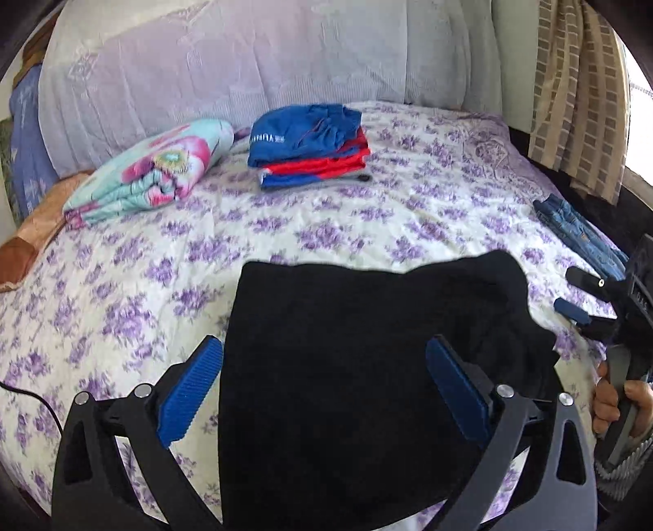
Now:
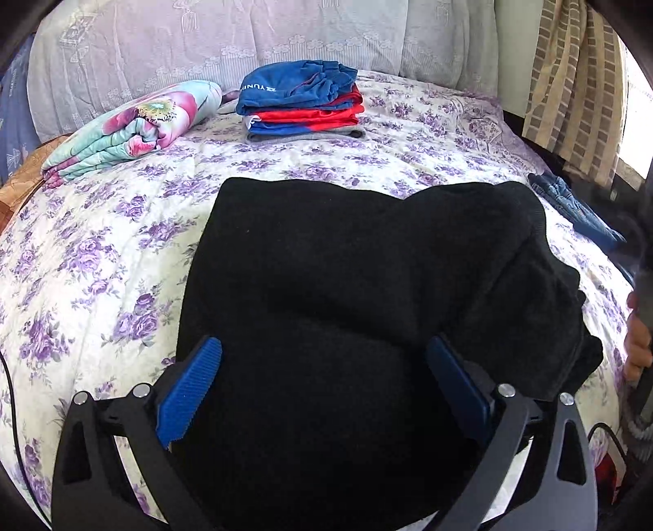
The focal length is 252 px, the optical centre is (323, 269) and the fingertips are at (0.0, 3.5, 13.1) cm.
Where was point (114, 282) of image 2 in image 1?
[157, 347]
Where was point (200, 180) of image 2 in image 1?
[220, 243]
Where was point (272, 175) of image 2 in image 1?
[286, 238]
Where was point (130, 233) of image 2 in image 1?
[164, 299]
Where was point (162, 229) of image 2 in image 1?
[192, 297]
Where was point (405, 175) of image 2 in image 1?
[407, 229]
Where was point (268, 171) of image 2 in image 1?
[282, 233]
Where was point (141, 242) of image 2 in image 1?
[175, 309]
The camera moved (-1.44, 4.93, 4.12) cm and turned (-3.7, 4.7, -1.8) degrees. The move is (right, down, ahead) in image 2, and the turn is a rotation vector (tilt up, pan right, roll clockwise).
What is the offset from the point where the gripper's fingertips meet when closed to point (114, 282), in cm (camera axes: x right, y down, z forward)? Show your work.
Match in image 1: (157, 347)
Lens distortion: too large to triangulate
Depth ≈ 15.1 cm
Right of the camera ≈ -17.0 cm
Down from the camera ≈ 1.1 cm
From the fingertips = (right, down, depth) - fingertips = (-17.0, 1.1, 15.1) - (0.0, 3.5, 13.1) = (-17.0, -2.4, 2.0) cm
Between the fingers? no
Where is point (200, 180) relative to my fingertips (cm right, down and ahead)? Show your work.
Match in image 1: (220, 243)
Lens distortion: too large to triangulate
Depth ≈ 27.6 cm
Right of the camera ≈ -15.6 cm
Down from the camera ≈ -11.1 cm
From the fingertips = (right, down, depth) - fingertips = (-15.6, -11.1, 27.6) - (0.0, 3.5, 13.1) = (-15.6, -14.6, 14.5) cm
Between the fingers? no
